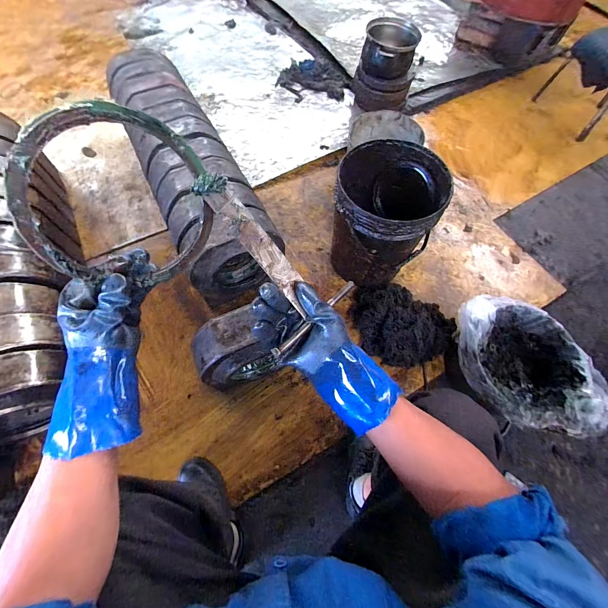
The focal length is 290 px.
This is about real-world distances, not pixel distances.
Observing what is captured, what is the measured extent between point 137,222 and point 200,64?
1118 millimetres

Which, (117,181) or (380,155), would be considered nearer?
(380,155)

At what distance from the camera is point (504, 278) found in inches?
44.27

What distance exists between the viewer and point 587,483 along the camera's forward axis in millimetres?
785

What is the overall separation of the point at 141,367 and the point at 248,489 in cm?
48.9

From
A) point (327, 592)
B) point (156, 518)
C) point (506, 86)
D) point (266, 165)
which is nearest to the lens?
point (327, 592)

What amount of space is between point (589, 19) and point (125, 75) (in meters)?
2.40

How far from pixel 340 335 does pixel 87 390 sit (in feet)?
1.00

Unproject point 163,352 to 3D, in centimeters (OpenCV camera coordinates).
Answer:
(-45.7, 15.8, 95.2)

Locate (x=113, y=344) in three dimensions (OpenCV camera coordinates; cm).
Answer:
(-23.0, 4.9, 35.3)

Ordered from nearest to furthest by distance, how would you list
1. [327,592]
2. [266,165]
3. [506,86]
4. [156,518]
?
[327,592]
[156,518]
[266,165]
[506,86]

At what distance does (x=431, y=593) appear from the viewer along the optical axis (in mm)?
373

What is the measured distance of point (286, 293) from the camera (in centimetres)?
39.5

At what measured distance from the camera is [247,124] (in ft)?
4.70

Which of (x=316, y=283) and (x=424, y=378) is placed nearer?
(x=424, y=378)

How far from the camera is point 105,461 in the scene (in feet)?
1.12

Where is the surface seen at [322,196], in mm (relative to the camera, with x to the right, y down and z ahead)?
(81, -455, 1226)

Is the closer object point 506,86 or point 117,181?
point 117,181

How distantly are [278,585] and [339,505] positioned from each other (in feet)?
1.55

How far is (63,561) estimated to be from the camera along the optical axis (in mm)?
291

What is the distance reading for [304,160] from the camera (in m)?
1.27

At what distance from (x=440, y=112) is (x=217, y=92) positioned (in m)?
1.17

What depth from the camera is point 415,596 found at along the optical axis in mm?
388
